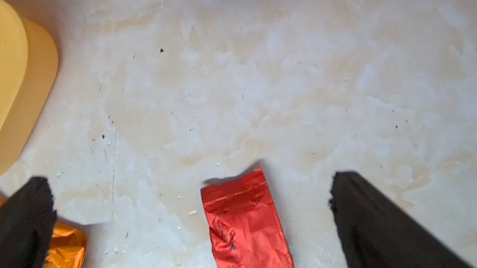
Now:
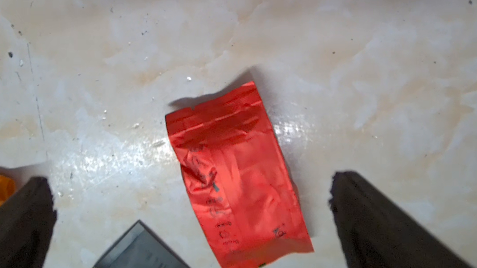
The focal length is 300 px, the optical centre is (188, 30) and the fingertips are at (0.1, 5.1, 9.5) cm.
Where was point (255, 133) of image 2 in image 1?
[261, 205]
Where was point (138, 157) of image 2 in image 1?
[177, 223]
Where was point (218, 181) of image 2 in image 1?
[235, 241]
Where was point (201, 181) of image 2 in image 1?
[223, 241]
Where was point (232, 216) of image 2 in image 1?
out of view
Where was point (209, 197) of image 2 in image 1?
[229, 254]
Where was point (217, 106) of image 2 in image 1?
[236, 184]
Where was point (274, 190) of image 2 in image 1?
[275, 252]
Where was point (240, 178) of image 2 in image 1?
[251, 239]
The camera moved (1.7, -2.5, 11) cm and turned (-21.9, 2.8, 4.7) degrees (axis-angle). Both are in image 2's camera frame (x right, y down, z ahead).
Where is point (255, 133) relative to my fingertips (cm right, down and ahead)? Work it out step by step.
In image 1: (261, 205)
Lens distortion: small, but non-square pixels can throw off triangulation
Estimated depth ≈ 15.6 cm
Right of the camera ≈ 3.5 cm
Down from the camera ≈ 5.0 cm
From the fingertips = (right, down, depth) - fingertips = (3.5, 5.0, 15.6) - (0.1, 5.1, 9.5) = (3.4, -0.1, 6.1) cm
Between the fingers? no
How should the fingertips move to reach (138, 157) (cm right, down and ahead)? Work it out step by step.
In image 1: (177, 223)
Lens distortion: small, but non-square pixels can throw off triangulation
Estimated depth ≈ 18.4 cm
Right of the camera ≈ -3.1 cm
Down from the camera ≈ 7.3 cm
From the fingertips = (right, down, depth) - fingertips = (-3.1, 7.3, 18.4) - (0.1, 5.1, 9.5) = (-3.2, 2.2, 8.9) cm
Between the fingers? no
